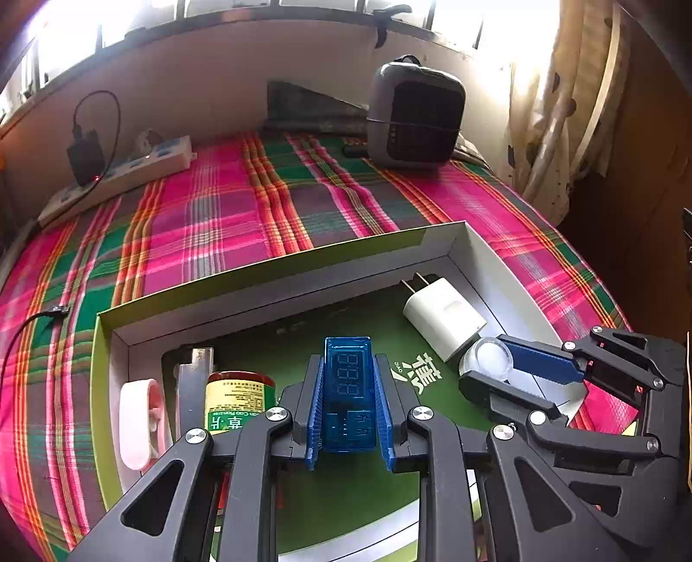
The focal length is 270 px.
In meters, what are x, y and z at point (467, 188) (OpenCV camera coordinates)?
(0.154, -0.134, 0.294)

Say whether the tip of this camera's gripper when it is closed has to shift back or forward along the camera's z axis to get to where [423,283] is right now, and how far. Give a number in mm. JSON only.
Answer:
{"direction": "forward", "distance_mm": 44}

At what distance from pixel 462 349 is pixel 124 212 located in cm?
33.5

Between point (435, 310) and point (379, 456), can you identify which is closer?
point (379, 456)

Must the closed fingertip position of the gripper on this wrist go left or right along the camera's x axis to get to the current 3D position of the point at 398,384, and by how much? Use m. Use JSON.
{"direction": "right", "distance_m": 0.020}

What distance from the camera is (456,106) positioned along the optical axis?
234 millimetres

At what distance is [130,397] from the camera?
87mm

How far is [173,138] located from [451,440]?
0.469 metres

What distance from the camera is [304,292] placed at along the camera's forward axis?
15.1 centimetres

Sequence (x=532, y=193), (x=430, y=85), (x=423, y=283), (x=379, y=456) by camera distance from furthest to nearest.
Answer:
(x=532, y=193), (x=430, y=85), (x=423, y=283), (x=379, y=456)

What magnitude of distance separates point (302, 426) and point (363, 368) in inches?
1.91

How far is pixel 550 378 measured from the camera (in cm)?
10.9

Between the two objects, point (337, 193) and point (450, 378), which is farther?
point (337, 193)

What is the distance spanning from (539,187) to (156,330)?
0.601 metres

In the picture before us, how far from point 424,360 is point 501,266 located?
0.080m

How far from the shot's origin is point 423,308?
0.464ft

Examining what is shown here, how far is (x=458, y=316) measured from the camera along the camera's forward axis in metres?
0.138

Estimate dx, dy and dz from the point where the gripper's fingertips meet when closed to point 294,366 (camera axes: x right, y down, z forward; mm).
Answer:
(-26, 2, 2)

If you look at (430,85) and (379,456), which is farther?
(430,85)

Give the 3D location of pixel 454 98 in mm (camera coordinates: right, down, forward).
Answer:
(124, -223, 225)

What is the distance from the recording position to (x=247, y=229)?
19.5 cm

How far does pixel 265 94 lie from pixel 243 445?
1.427 feet

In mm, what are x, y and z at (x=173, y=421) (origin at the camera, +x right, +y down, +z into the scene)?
(-87, 64, 103)

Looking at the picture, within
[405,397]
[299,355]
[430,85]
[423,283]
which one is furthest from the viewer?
[430,85]

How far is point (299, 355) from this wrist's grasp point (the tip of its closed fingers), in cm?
2.5

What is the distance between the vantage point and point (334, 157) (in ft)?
0.981

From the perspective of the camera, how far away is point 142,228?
0.607 ft
